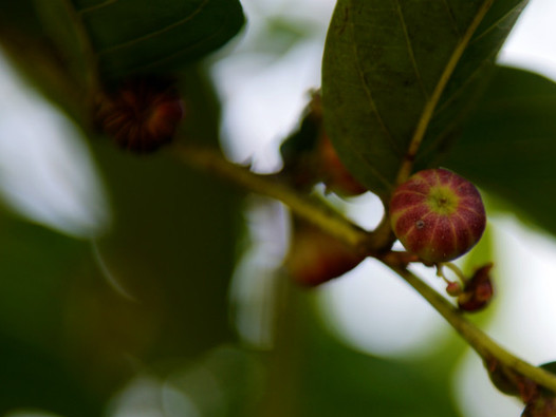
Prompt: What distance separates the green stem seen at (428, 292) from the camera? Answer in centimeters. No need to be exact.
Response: 18 centimeters

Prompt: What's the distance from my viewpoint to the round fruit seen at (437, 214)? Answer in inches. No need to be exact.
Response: 7 inches

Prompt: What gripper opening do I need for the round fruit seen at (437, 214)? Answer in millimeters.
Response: 14 millimeters

